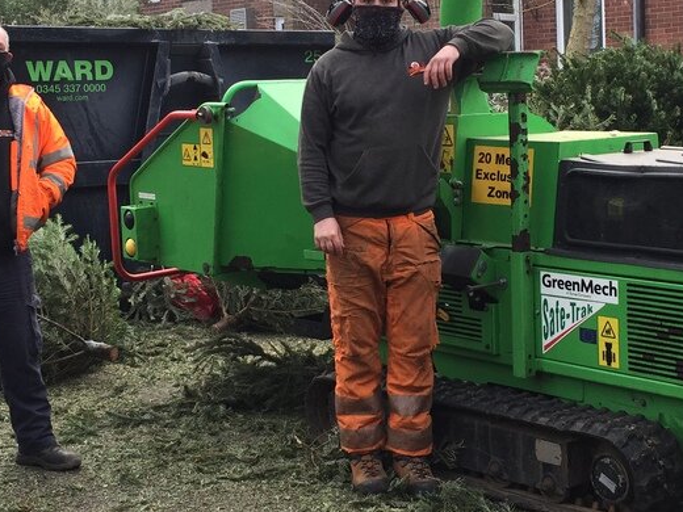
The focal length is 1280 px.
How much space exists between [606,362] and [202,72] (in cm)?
524

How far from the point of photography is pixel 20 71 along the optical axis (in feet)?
28.0

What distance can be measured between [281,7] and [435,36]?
16757 millimetres

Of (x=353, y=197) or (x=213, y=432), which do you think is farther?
(x=213, y=432)

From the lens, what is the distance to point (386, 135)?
15.8ft

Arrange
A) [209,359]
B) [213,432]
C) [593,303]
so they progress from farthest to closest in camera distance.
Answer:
[209,359] → [213,432] → [593,303]

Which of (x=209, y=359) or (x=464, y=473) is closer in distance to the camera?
(x=464, y=473)

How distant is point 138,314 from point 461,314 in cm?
411

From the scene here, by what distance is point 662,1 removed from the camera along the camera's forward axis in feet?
57.6

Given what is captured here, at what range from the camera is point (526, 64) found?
4.93 m

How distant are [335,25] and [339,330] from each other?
121cm

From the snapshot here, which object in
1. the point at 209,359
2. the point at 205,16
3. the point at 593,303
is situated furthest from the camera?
the point at 205,16

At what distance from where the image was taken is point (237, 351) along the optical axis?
6651mm

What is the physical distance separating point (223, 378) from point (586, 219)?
8.46ft

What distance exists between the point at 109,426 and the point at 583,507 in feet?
8.77

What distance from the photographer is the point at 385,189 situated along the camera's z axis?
483 centimetres

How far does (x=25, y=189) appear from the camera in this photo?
18.1 feet

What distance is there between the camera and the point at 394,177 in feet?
15.8

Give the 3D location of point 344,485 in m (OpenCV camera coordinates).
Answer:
(0.02, 0.93, 5.26)

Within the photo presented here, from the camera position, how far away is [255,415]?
6.43 m

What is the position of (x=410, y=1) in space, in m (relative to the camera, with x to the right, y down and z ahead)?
(0.27, -1.01, 5.01)

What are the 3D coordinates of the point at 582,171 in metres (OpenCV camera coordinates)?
(0.90, -0.32, 4.75)
